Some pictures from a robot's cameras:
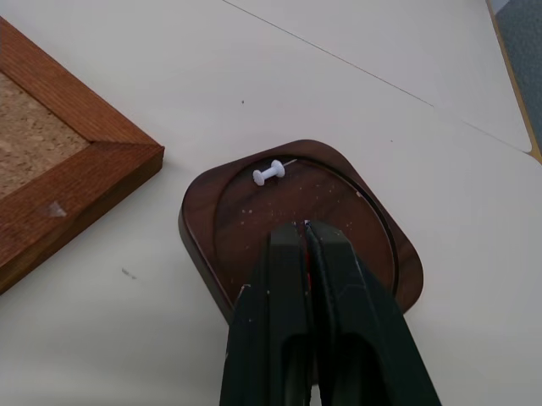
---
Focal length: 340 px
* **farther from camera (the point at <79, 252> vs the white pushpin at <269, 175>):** white pushpin at <269, 175>
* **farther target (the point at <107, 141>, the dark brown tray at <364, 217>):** dark brown tray at <364, 217>
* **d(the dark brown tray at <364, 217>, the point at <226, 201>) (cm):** 6.8
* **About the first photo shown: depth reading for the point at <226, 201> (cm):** 13.7
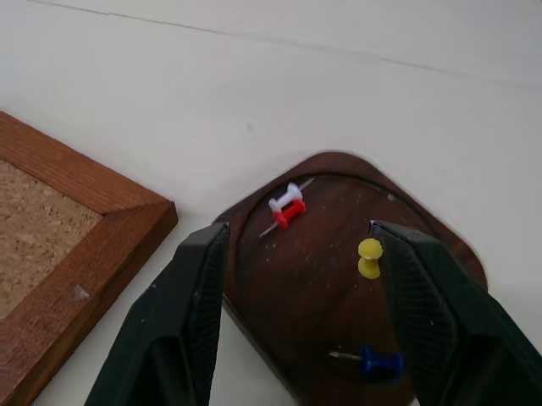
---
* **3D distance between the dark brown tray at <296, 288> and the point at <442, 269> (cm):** 6.4
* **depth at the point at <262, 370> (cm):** 11.7
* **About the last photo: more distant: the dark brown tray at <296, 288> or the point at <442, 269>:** dark brown tray at <296, 288>
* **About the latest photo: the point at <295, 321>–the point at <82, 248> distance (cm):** 8.1
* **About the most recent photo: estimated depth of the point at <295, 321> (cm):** 11.9
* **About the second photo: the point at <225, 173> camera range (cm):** 16.4
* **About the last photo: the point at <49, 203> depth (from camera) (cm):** 13.0
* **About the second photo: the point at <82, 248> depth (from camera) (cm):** 11.9
